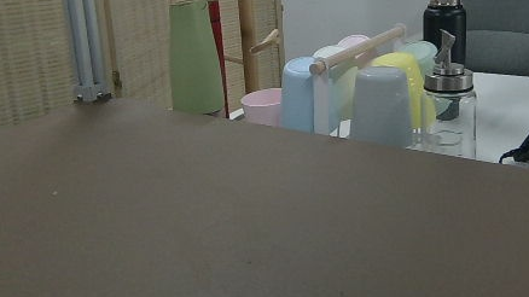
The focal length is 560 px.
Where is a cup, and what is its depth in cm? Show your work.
Position in the image: (381, 103)
Opposite edges: (354, 102), (409, 108)
Size in the image = √((409 - 354)² + (108 - 102)²) = 55 px
True size ≈ 6.1 cm
Distance from the camera = focal length × true size / size in the image = 560 × 6.1 / 55 = 62.1 cm
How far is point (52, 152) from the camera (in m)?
0.595
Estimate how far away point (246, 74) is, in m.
0.900
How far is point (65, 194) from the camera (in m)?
0.497
